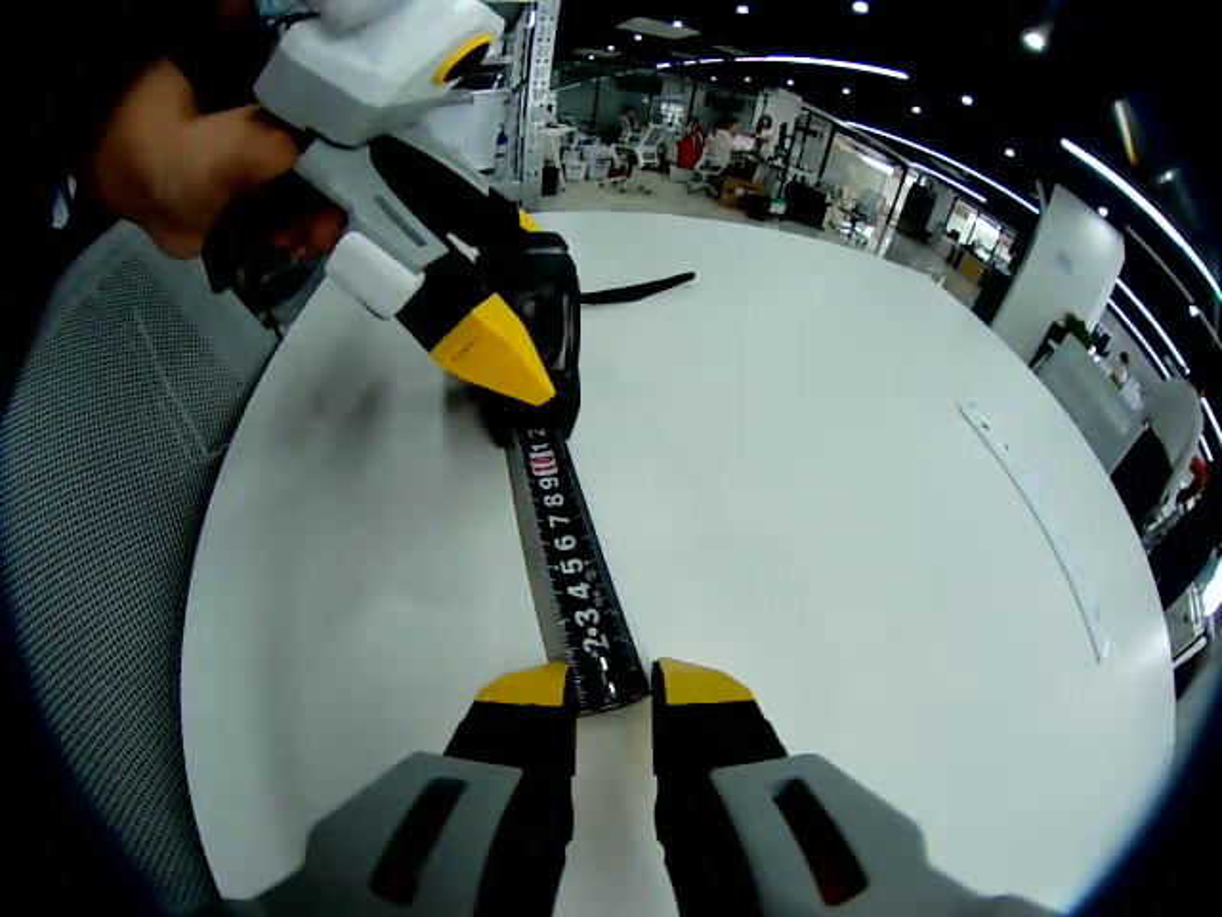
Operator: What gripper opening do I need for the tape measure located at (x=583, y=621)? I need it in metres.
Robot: roughly 0.028 metres
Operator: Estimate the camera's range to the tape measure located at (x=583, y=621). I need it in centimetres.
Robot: roughly 12.0 centimetres
